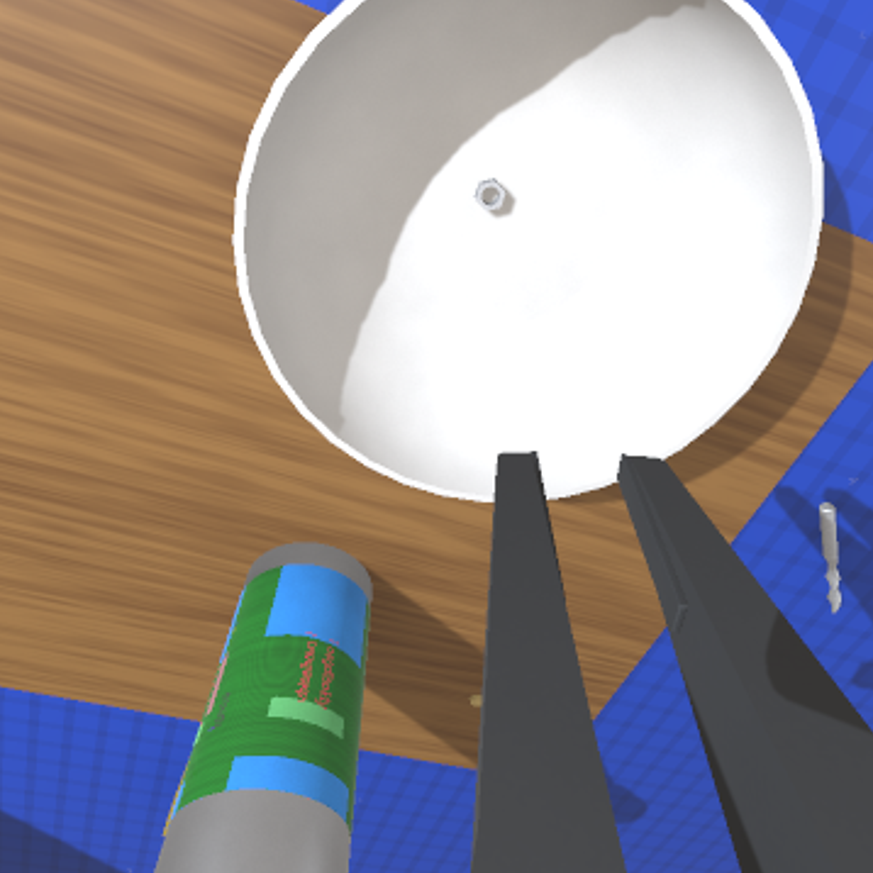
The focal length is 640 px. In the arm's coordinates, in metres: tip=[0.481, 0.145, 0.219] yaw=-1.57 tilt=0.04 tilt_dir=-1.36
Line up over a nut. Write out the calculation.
Nut: at (498, 201)
Spot straight below the gripper: (492, 224)
Offset right in the picture ≈ 0.002 m
Offset up in the picture ≈ 0.010 m
Picture right, in the arm's axes = (cos(yaw), sin(yaw)) = (cos(-1.57), sin(-1.57)) = (0.001, -1.000)
Picture up, in the arm's axes = (-sin(yaw), cos(yaw)) = (1.000, 0.001)
Move = offset right · picture right + offset up · picture up = 0.002 · (0.001, -1.000) + 0.010 · (1.000, 0.001) = (0.010, -0.002) m
Goal = tip + move = (0.481, 0.145) + (0.010, -0.002) = (0.491, 0.143) m
Length of the move = √(0.010² + (-0.002)²) = 0.010 m
Lined up to begin with (within 0.02 m)? 0.010 < 0.02, so yes
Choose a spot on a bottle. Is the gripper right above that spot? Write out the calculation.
Bottle: at (269, 779)
Spot straight below the gripper: (492, 224)
Offset right in the picture ≈ -0.076 m
Offset up in the picture ≈ -0.163 m
Picture right, in the arm's axes = (cos(yaw), sin(yaw)) = (cos(-1.57), sin(-1.57)) = (0.001, -1.000)
Picture up, in the arm's axes = (-sin(yaw), cos(yaw)) = (1.000, 0.001)
Move = offset right · picture right + offset up · picture up = -0.076 · (0.001, -1.000) + (-0.163) · (1.000, 0.001) = (-0.163, 0.076) m
Goal = tip + move = (0.481, 0.145) + (-0.163, 0.076) = (0.318, 0.221) m
Length of the move = √((-0.163)² + 0.076²) = 0.180 m
Lined up (within 0.02 m)? 0.180 ≥ 0.02, so no
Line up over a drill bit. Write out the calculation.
Drill bit: at (830, 552)
Spot straight below the gripper: (492, 224)
Offset right in the picture ≈ 0.189 m
Offset up in the picture ≈ -0.165 m
Picture right, in the arm's axes = (cos(yaw), sin(yaw)) = (cos(-1.57), sin(-1.57)) = (0.001, -1.000)
Picture up, in the arm's axes = (-sin(yaw), cos(yaw)) = (1.000, 0.001)
Move = offset right · picture right + offset up · picture up = 0.189 · (0.001, -1.000) + (-0.165) · (1.000, 0.001) = (-0.165, -0.189) m
Goal = tip + move = (0.481, 0.145) + (-0.165, -0.189) = (0.316, -0.044) m
Length of the move = √((-0.165)² + (-0.189)²) = 0.251 m
Lined up to begin with (within 0.02 m)? 0.251 ≥ 0.02, so no
